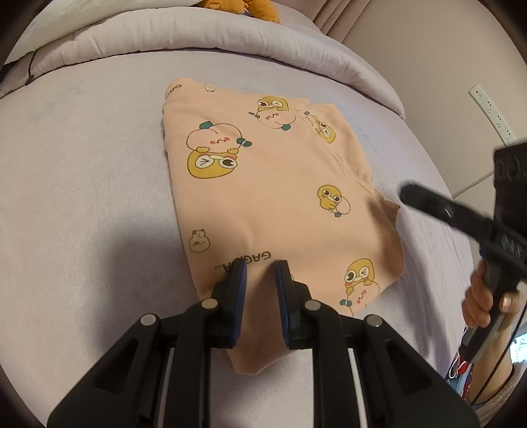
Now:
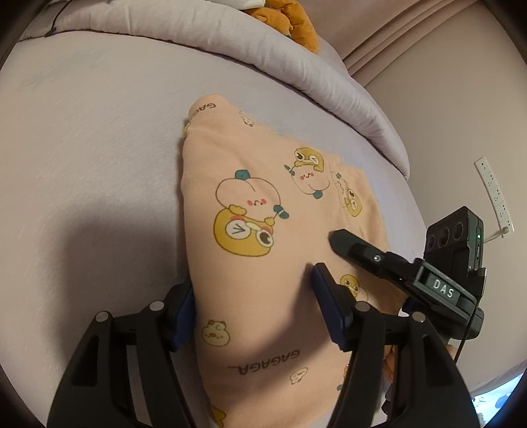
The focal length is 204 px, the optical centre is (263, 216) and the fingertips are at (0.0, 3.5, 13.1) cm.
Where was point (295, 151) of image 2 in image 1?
[258, 101]
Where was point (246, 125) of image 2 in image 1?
[208, 92]
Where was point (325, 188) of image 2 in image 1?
[291, 122]
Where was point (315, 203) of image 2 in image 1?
[284, 134]
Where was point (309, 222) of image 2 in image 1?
[276, 148]
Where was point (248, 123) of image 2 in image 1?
[210, 90]
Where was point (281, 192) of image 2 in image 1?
[241, 129]
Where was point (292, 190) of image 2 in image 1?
[257, 127]
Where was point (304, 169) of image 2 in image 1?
[268, 112]
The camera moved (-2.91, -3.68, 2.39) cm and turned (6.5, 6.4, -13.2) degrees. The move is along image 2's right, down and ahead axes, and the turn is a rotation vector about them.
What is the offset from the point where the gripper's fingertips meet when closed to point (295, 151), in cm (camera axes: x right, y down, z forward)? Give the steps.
In image 1: (258, 101)
Lens distortion: large, but it mostly cancels out here
Corrected for the turn = (258, 101) rotated by (-6.5, -6.4, 13.2) degrees = (259, 129)
Disparity in x = 259 - 295 = -36 px
Pixels from centre = 259 - 263 = -4 px
Depth = (focal length · move right - pixels from centre · move ahead) / disparity = (204 · (-2.91) - (-4) · 2.39) / (-36) = (-593.64 - (-9.56)) / (-36) = -584.08 / (-36) = 16.2 cm
Right of the camera ≈ 2.7 cm
Down from the camera ≈ -5.4 cm
Offset = (right, down, depth) - fingertips = (2.7, -5.4, 16.2) - (0.0, 3.5, 13.1) = (2.7, -8.9, 3.1) cm
Is that point where the fingertips would close? no
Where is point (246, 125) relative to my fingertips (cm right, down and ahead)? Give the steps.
In image 1: (208, 92)
Lens distortion: too large to triangulate
Depth by eye ≈ 14.7 cm
Right of the camera ≈ -1.3 cm
Down from the camera ≈ -7.1 cm
Offset = (right, down, depth) - fingertips = (-1.3, -7.1, 14.7) - (0.0, 3.5, 13.1) = (-1.3, -10.6, 1.6) cm
Is that point where the fingertips would close? no
